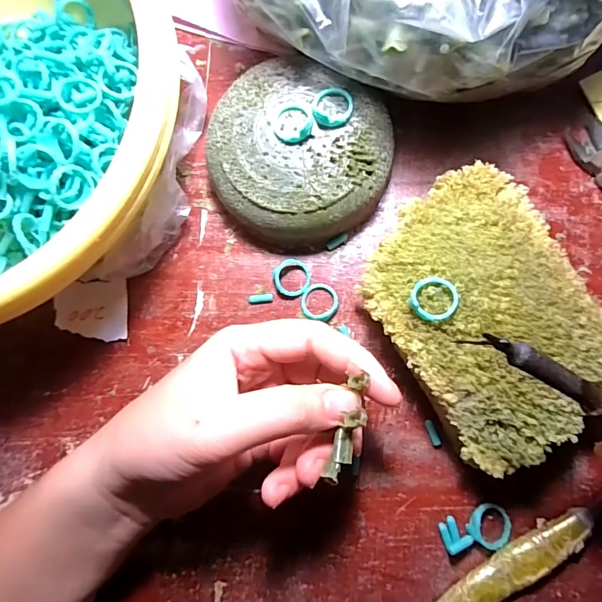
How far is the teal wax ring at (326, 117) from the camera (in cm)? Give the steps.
Edges: (332, 87), (332, 129)
Real span: about 2.2 cm
Span in the image = 129 - 87 = 42 px
Focal length: about 420 px
Depth = focal length * real span / span in the image = 420 * 2.2 / 42 = 22.0 cm
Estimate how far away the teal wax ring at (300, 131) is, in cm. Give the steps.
Edges: (293, 105), (293, 145)
Real span: about 2.1 cm
Span in the image = 145 - 105 = 40 px
Depth = focal length * real span / span in the image = 420 * 2.1 / 40 = 22.1 cm
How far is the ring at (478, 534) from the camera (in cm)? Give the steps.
Edges: (490, 503), (490, 551)
Real span: about 2.5 cm
Span in the image = 551 - 503 = 48 px
Depth = focal length * real span / span in the image = 420 * 2.5 / 48 = 21.9 cm
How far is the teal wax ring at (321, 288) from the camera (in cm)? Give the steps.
Edges: (319, 283), (319, 321)
Real span: about 2.2 cm
Span in the image = 321 - 283 = 38 px
Depth = focal length * real span / span in the image = 420 * 2.2 / 38 = 24.3 cm
